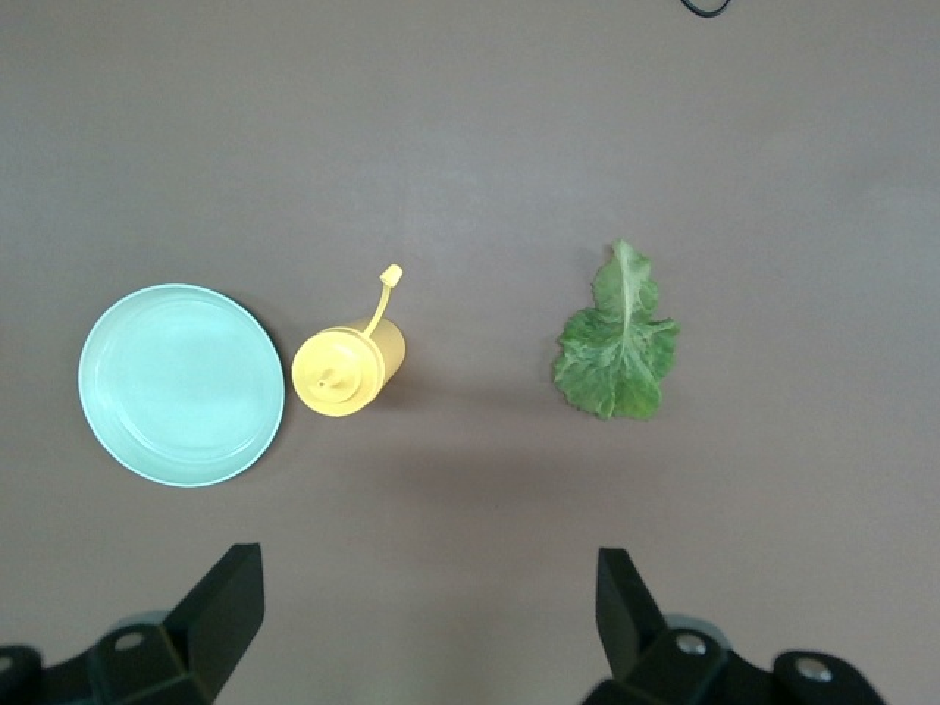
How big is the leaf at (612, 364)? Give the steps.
True size ≈ 14.0 cm
Edge pixels: (587, 411), (656, 285)
Apparent size = √((656 - 587)² + (411 - 285)²) = 144 px
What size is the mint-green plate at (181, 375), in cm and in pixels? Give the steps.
True size ≈ 19.8 cm
Edge pixels: (107, 311), (256, 459)
Apparent size = √((256 - 107)² + (459 - 311)²) = 210 px
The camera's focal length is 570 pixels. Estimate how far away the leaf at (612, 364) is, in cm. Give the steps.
Depth = focal length × true size / apparent size = 570 × 14.0 / 144 = 55.4 cm
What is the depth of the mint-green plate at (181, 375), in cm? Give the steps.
Depth = focal length × true size / apparent size = 570 × 19.8 / 210 = 53.7 cm
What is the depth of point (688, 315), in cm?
56.2
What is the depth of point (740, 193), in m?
0.547
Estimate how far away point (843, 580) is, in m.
0.597
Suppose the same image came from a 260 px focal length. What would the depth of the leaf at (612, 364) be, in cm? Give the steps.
Depth = focal length × true size / apparent size = 260 × 14.0 / 144 = 25.3 cm
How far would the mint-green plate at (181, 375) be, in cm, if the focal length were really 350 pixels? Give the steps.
Depth = focal length × true size / apparent size = 350 × 19.8 / 210 = 33.0 cm
